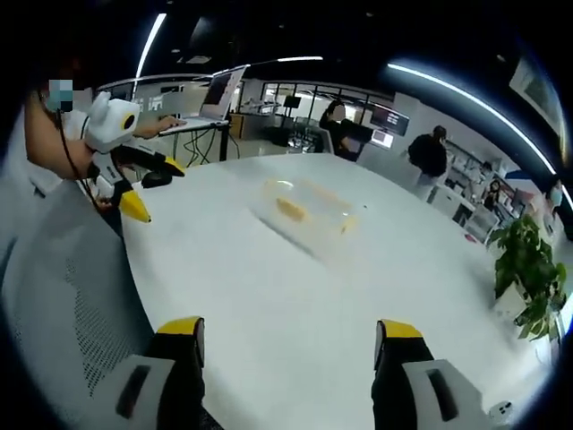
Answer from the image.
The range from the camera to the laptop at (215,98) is 627 mm.
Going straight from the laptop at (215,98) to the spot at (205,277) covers 764 mm.
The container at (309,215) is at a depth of 304 mm.
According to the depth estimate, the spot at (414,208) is 689 mm from the camera.
